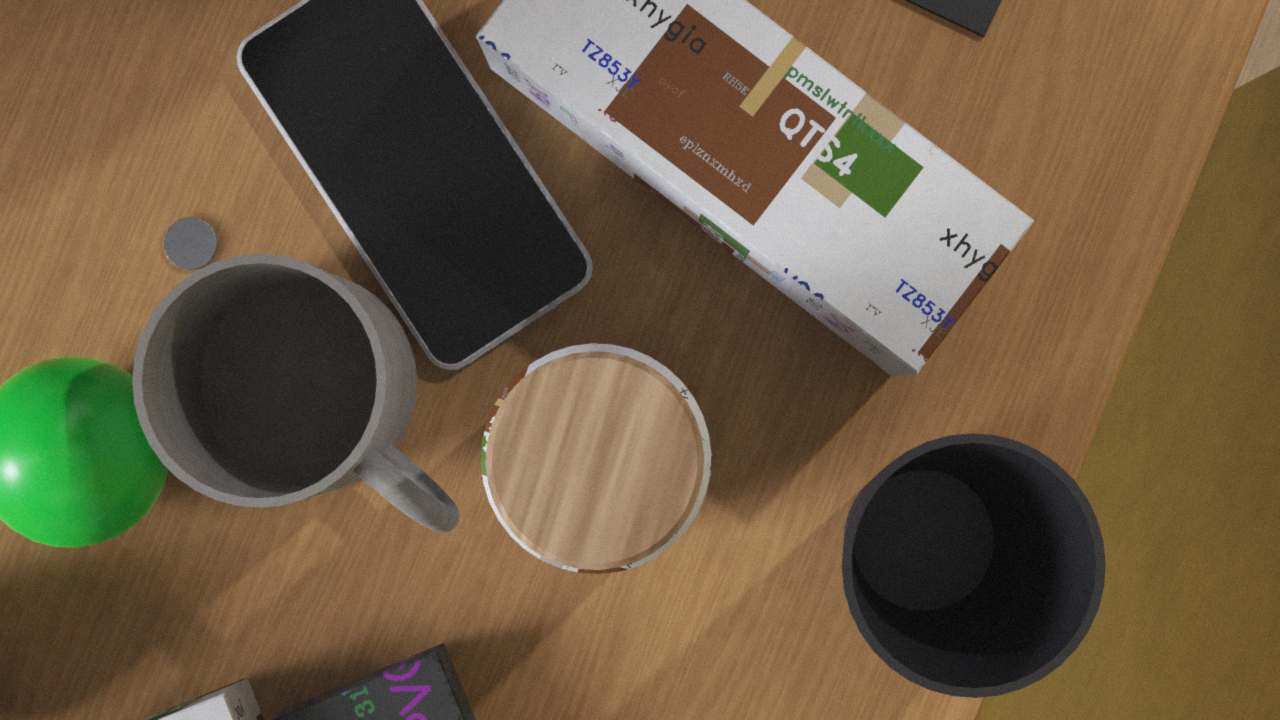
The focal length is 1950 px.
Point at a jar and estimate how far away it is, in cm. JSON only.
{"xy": [596, 458], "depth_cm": 57.0}
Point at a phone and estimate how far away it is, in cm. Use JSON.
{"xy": [416, 170], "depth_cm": 70.9}
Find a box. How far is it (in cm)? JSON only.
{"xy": [769, 159], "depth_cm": 65.0}
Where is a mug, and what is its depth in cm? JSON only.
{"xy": [281, 388], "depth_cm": 71.1}
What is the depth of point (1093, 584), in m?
0.604
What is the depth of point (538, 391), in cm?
57.1
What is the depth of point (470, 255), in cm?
70.8
